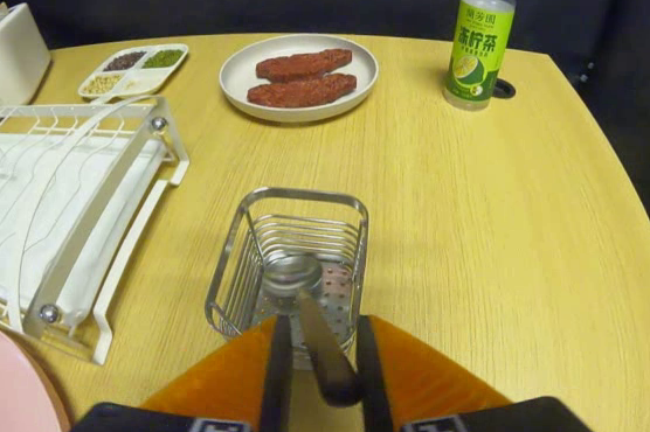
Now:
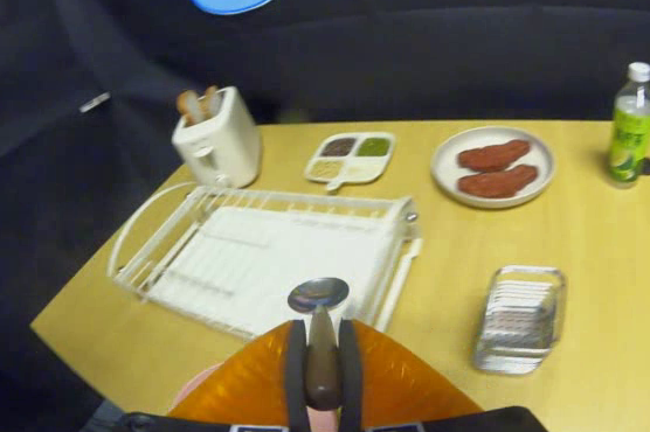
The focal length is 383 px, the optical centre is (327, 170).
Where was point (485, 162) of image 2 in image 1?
[289, 71]
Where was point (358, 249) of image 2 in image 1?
[104, 176]
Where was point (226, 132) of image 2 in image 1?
out of view
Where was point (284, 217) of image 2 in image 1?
[40, 143]
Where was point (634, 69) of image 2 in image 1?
out of view
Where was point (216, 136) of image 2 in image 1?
out of view
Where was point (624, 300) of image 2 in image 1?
[480, 251]
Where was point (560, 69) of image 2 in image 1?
out of view
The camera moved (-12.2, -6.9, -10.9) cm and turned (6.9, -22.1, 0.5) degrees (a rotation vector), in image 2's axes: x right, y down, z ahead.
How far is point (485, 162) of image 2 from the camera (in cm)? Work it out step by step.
Same point in image 1: (289, 71)
Lens distortion: too large to triangulate
Depth ~ 58.0 cm
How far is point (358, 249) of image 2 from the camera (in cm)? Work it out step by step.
Same point in image 1: (104, 176)
Lens distortion: too large to triangulate
Depth ~ 50.6 cm
